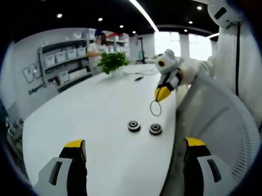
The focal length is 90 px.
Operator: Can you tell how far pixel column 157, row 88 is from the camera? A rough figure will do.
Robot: Around 11 inches.
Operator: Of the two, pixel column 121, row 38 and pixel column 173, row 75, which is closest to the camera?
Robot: Pixel column 173, row 75 is nearer.
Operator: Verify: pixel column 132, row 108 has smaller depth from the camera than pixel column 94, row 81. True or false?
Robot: true
